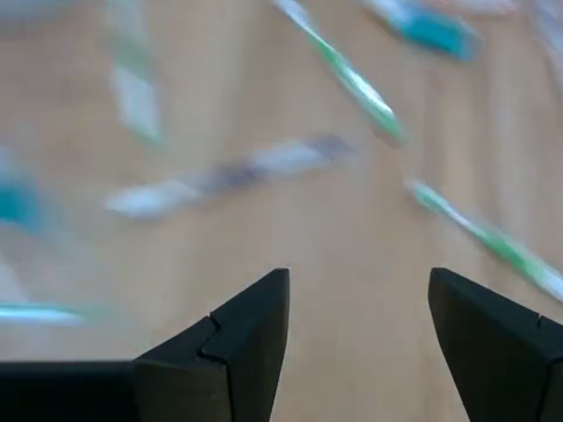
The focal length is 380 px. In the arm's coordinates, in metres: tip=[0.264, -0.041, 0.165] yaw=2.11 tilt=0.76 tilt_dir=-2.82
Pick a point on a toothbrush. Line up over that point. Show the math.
Toothbrush: pixel (508, 250)
Going straight down, the gripper lands at: (290, 332)
Gap right in the image ≈ 0.177 m
Gap up in the image ≈ 0.066 m
Image right, in the arm's axes = (cos(yaw), sin(yaw)) = (cos(2.11), sin(2.11)) = (-0.513, 0.858)
Image up, in the arm's axes = (-sin(yaw), cos(yaw)) = (-0.858, -0.513)
Move = gap right × image right + gap up × image up = 0.177 × (-0.513, 0.858) + 0.066 × (-0.858, -0.513) = (-0.147, 0.118) m
New position = tip + move = (0.264, -0.041) + (-0.147, 0.118) = (0.117, 0.077) m
Distance to move = √((-0.147)² + 0.118²) = 0.189 m
Lined up already (within 0.02 m)? 0.189 ≥ 0.02, so no
